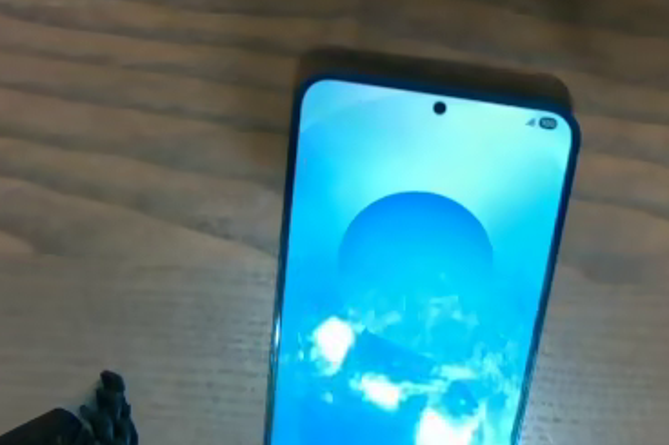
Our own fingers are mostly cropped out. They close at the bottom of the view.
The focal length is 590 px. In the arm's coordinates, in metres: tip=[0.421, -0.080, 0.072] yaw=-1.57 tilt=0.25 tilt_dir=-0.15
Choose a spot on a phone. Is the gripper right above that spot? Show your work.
Phone: pixel (433, 153)
Going straight down, the gripper lands at: (411, 292)
Error right in the image ≈ 0.005 m
Error up in the image ≈ 0.038 m
Image right, in the arm's axes = (cos(yaw), sin(yaw)) = (cos(-1.57), sin(-1.57)) = (0.001, -1.000)
Image up, in the arm's axes = (-sin(yaw), cos(yaw)) = (1.000, 0.001)
Move = error right × image right + error up × image up = 0.005 × (0.001, -1.000) + 0.038 × (1.000, 0.001) = (0.038, -0.005) m
New position = tip + move = (0.421, -0.080) + (0.038, -0.005) = (0.459, -0.085) m
Distance to move = √(0.038² + (-0.005)²) = 0.038 m
Lined up (within 0.02 m)? 0.038 ≥ 0.02, so no
